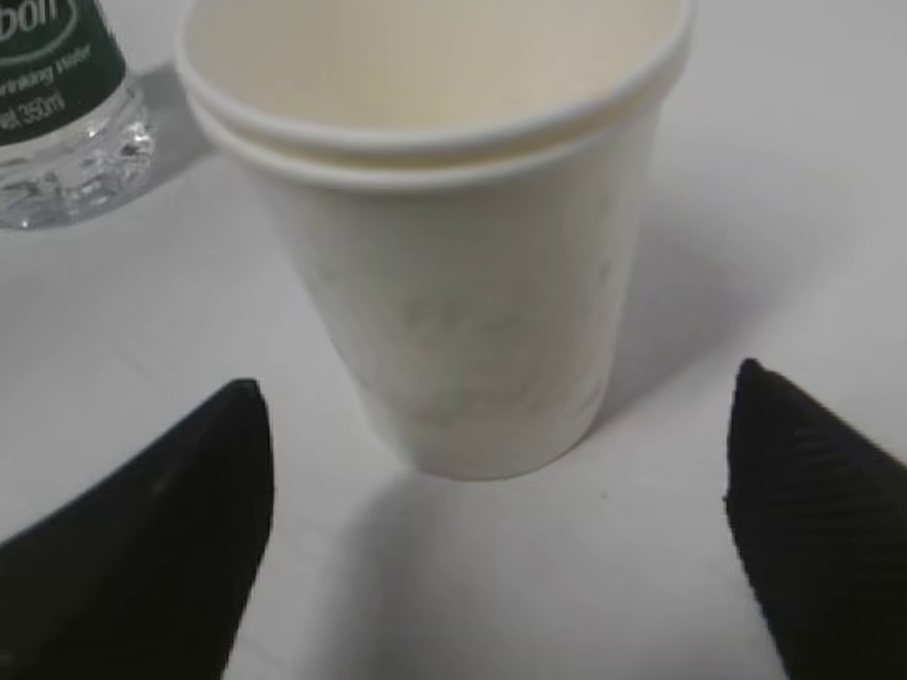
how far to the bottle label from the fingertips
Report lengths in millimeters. 129 millimetres
